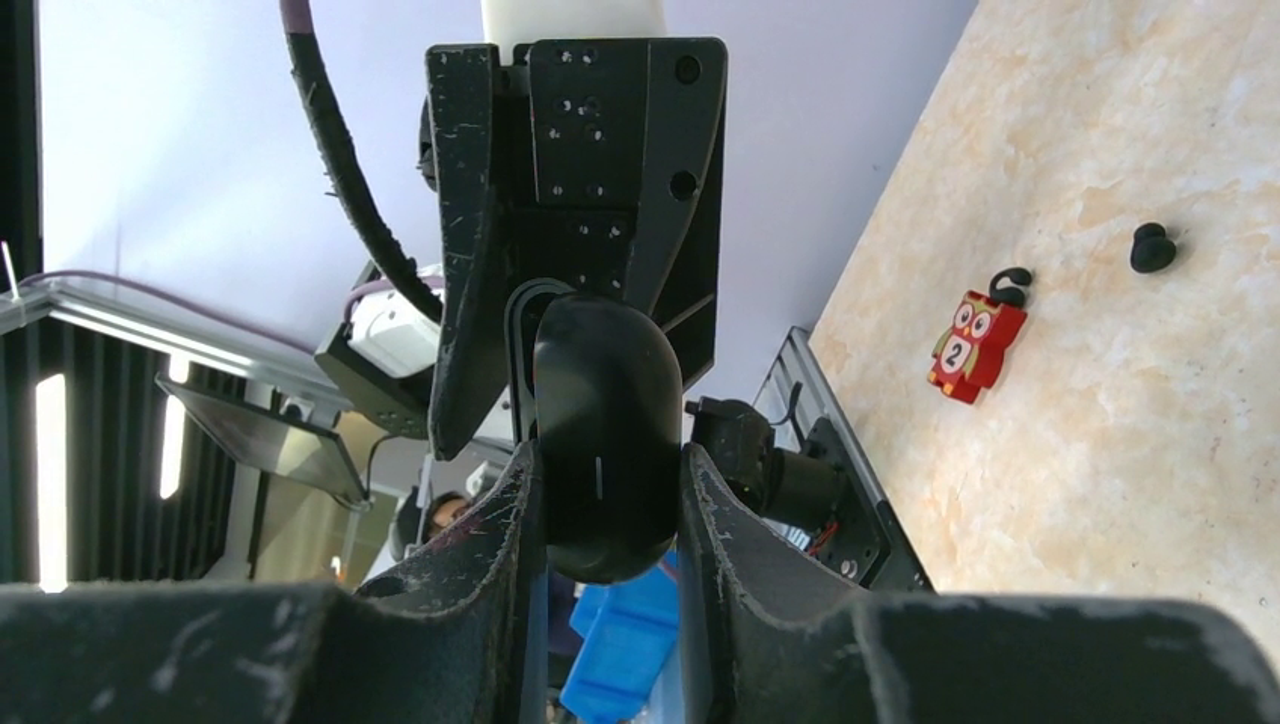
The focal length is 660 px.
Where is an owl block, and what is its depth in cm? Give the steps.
Pixel: (971, 346)
Endpoints: (949, 397), (995, 301)
Size in pixels = √((995 - 949)² + (397 - 301)²) = 106 px
Physical size ≈ 6.8 cm
Distance from the camera = focal length × physical size / size in pixels = 660 × 6.8 / 106 = 42.3 cm
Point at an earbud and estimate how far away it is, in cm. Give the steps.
Pixel: (1153, 252)
Endpoints: (1150, 271), (1158, 224)
Size in pixels = √((1158 - 1150)² + (271 - 224)²) = 48 px
Physical size ≈ 2.4 cm
Distance from the camera = focal length × physical size / size in pixels = 660 × 2.4 / 48 = 33.0 cm
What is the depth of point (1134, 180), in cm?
36.1
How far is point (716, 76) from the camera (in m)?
0.182
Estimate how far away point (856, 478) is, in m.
0.546
